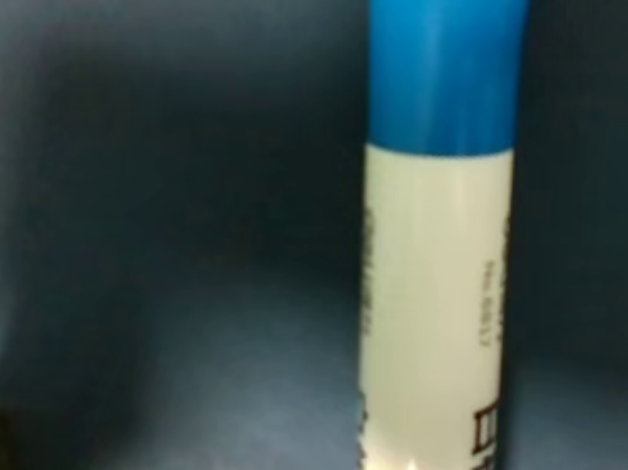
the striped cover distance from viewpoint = not in this picture
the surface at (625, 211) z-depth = 11.7 cm
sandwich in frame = no
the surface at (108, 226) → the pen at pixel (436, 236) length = 4.2 cm
